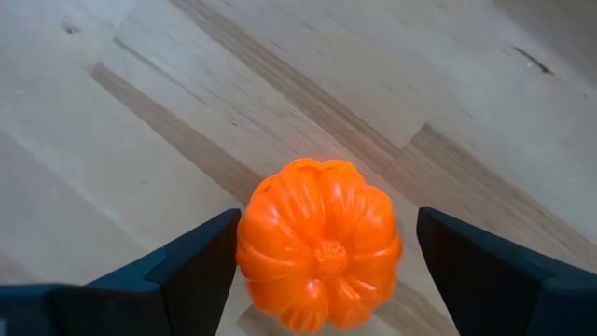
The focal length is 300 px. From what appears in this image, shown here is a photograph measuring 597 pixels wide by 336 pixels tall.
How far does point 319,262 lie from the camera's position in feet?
0.296

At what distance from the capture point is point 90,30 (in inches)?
4.82

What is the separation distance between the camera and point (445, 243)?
0.087 metres

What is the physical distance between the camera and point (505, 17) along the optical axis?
108 mm

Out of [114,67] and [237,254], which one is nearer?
[237,254]

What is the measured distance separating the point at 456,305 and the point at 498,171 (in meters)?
0.057

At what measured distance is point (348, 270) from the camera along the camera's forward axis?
0.092m

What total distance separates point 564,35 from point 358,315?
12.1cm

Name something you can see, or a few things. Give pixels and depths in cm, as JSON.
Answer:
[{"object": "small orange toy pumpkin", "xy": [318, 245], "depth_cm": 9.2}]

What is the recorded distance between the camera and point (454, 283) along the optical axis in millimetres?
84

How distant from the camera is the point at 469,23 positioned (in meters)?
0.109

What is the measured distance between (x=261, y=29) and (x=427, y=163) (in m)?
0.082

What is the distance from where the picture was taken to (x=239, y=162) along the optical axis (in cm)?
12.2

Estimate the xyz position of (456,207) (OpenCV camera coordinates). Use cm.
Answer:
(5.9, 1.5, 11.6)

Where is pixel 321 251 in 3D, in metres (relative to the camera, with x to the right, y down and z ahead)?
(0.005, 0.025, 0.091)

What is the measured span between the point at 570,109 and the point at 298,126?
9.9 centimetres

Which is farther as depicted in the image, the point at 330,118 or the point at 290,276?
the point at 330,118
